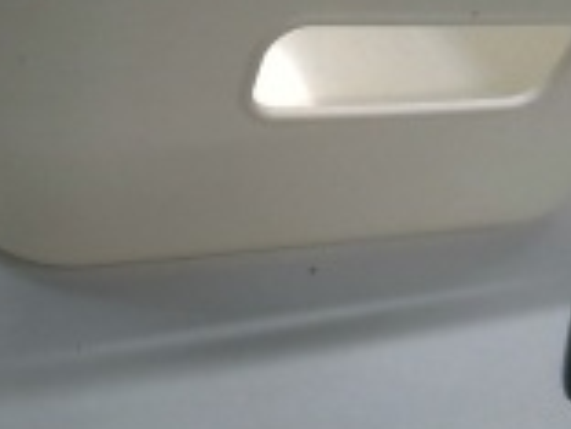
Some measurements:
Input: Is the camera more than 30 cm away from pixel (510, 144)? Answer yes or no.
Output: No
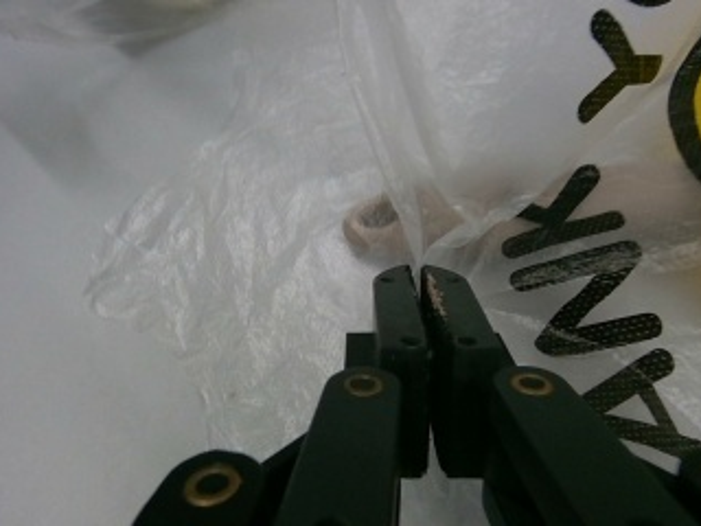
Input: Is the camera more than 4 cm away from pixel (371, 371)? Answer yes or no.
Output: Yes
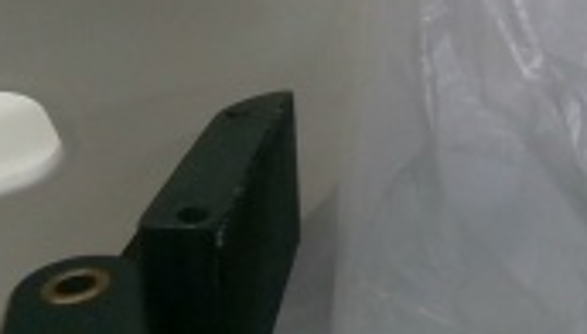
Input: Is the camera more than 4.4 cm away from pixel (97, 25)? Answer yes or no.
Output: Yes
